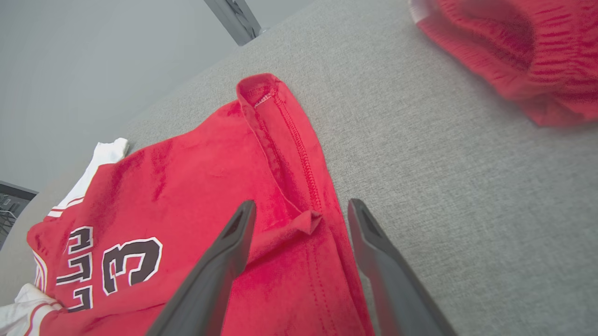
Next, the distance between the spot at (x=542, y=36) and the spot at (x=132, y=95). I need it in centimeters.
approximately 76.3 cm

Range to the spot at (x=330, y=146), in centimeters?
approximately 15.9 cm

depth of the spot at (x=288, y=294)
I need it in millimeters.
approximately 125 mm

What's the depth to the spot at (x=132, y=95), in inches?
approximately 23.5 in

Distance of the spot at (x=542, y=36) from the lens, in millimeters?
approximately 88 mm

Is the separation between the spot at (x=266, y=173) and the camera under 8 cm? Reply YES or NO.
NO

